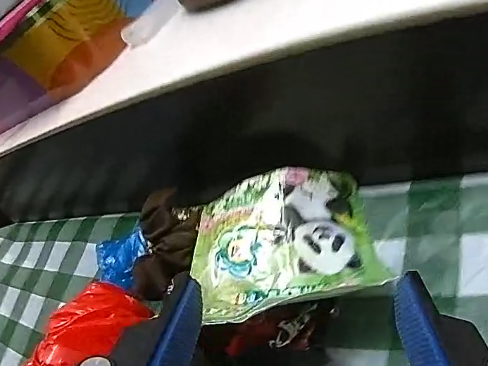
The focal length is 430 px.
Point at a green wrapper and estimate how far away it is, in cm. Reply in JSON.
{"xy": [289, 246], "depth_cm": 20.8}
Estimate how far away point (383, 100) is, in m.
0.191
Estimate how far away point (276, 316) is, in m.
0.185
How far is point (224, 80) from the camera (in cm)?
20.5
